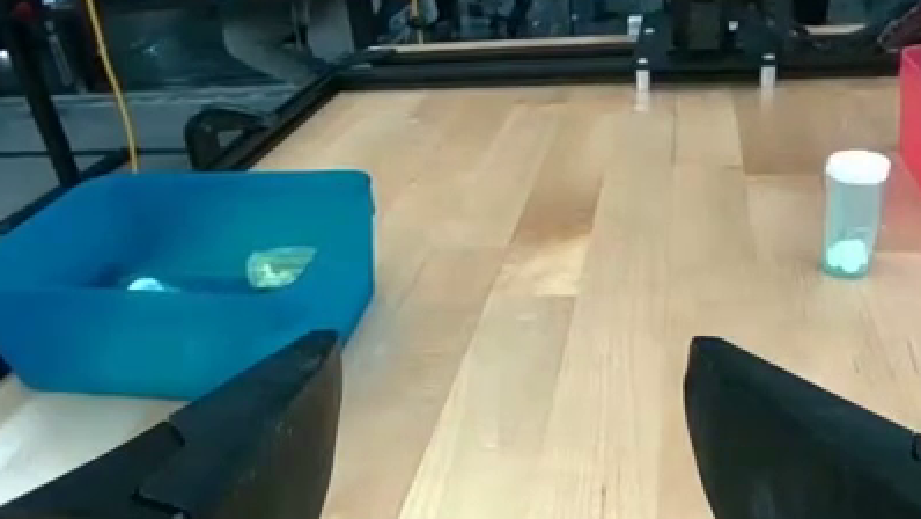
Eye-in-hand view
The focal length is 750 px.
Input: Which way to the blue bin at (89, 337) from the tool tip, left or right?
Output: From what I can see, left.
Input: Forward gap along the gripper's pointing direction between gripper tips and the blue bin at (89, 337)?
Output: Around 209 millimetres forward.
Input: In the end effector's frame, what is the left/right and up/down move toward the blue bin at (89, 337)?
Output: Move 176 millimetres left and 103 millimetres down.
